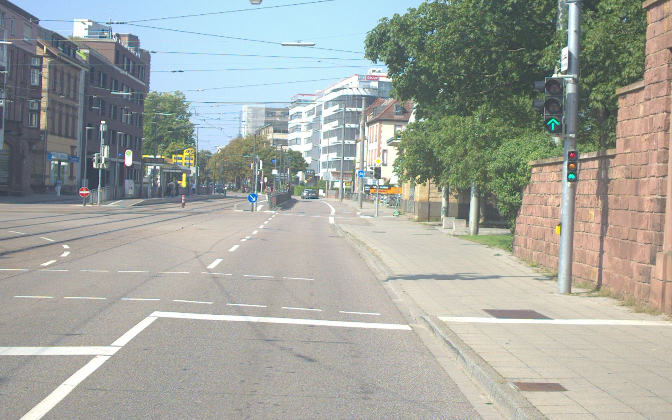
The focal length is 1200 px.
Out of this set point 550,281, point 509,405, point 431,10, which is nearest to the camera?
point 509,405

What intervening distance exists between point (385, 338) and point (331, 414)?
455cm

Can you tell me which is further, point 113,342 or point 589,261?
point 589,261

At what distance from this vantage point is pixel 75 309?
13.8 m

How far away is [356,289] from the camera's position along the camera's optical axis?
18378 mm

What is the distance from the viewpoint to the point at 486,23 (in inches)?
1160

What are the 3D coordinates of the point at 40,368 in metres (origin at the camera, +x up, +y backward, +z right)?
(-1.29, -9.59, -2.35)

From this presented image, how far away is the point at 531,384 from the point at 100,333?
476 cm

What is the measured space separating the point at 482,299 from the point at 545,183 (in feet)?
23.8

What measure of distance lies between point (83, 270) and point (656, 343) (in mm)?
10968

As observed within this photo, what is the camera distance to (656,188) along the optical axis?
50.5ft

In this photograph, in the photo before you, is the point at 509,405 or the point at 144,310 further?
the point at 144,310

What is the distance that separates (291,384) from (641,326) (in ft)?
17.9

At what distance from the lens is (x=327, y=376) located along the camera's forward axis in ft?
32.0

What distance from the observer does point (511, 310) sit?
14966 mm

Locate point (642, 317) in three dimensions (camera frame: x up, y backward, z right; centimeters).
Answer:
(-133, -1437, 370)

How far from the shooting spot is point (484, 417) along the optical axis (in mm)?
8269

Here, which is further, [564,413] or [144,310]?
[144,310]

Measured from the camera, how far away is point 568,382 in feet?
29.4

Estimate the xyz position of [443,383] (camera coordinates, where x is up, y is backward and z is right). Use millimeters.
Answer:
(-1404, -9570, 874)

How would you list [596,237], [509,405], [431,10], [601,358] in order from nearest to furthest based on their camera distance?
[509,405], [601,358], [596,237], [431,10]

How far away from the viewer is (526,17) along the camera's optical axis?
88.4 ft

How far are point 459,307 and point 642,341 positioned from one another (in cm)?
436
